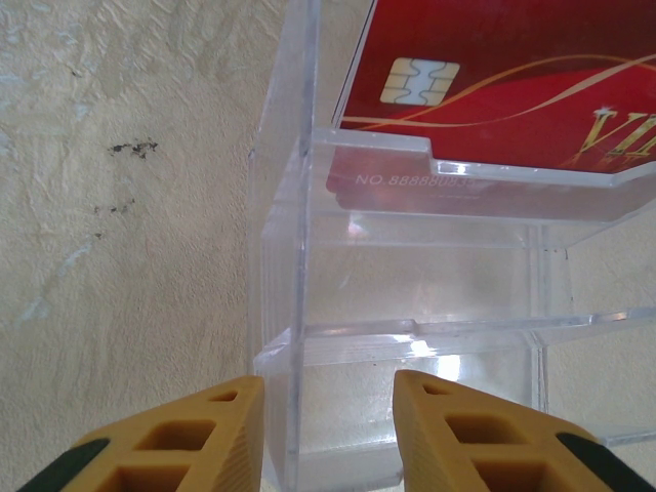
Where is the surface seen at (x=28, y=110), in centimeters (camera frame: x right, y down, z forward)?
(-7.7, -3.5, 10.3)

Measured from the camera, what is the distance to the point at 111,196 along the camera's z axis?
107mm

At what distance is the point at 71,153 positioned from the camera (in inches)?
4.14

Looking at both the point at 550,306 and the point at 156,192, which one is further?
the point at 550,306

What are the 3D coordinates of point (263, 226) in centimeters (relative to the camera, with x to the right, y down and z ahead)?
(-1.8, -0.5, 11.7)

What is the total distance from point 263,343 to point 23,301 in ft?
0.207

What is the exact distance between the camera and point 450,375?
135 millimetres

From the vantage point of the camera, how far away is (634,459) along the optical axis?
15.7 cm

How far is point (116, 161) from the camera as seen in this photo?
108 millimetres

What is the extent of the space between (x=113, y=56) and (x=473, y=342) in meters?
0.142

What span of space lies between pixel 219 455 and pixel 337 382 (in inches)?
2.65

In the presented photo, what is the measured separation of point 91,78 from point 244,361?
0.291 feet

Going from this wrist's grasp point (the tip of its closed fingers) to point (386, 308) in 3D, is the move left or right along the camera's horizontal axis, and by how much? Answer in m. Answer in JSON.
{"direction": "right", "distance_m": 0.020}

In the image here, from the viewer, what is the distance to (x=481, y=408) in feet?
0.238

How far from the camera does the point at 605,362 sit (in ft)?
0.507

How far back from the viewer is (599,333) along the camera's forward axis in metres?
0.154

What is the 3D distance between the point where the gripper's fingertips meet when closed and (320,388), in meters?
0.030

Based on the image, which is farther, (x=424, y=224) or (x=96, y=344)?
(x=424, y=224)

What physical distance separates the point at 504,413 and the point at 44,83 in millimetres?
132

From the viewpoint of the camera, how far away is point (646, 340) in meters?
0.161

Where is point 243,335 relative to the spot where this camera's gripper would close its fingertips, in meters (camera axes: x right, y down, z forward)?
(-0.024, -0.007, 0.022)

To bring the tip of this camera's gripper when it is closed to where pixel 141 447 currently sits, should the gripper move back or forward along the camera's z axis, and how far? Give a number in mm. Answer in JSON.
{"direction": "back", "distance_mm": 29}

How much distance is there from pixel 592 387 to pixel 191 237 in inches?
6.21

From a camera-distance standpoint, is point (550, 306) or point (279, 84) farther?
point (550, 306)

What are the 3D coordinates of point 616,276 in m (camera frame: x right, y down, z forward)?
(0.117, 0.013, 0.157)
